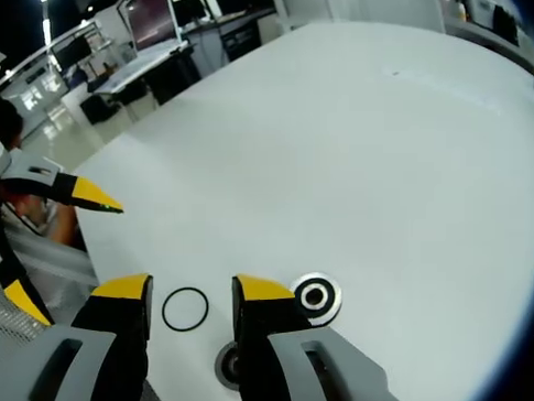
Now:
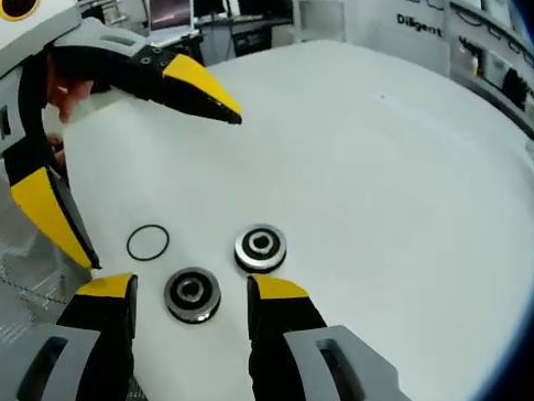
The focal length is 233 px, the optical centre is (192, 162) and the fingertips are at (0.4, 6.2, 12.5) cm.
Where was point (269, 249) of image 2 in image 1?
[324, 303]
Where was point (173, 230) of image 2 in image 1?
[211, 293]
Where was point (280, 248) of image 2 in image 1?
[335, 299]
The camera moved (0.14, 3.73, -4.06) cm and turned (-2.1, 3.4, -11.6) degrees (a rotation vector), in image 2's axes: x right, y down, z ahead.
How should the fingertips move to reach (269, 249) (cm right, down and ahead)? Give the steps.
Match in image 1: (324, 303)
Lens distortion: too large to triangulate
Depth by eye ≈ 16.4 cm
Right of the camera ≈ 5.9 cm
Down from the camera ≈ 6.7 cm
Offset = (right, down, depth) - fingertips = (5.9, 6.7, 16.4) - (0.4, 6.2, 12.5) = (5.5, 0.5, 3.9) cm
Between the fingers? no
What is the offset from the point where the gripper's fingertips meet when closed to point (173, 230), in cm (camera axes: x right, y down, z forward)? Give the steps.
Match in image 1: (211, 293)
Lens distortion: too large to triangulate
Depth by eye ≈ 22.3 cm
Right of the camera ≈ -1.9 cm
Down from the camera ≈ 6.8 cm
Offset = (right, down, depth) - fingertips = (-1.9, 6.8, 22.3) - (0.4, 6.2, 12.5) = (-2.3, 0.6, 9.8) cm
Between the fingers? no
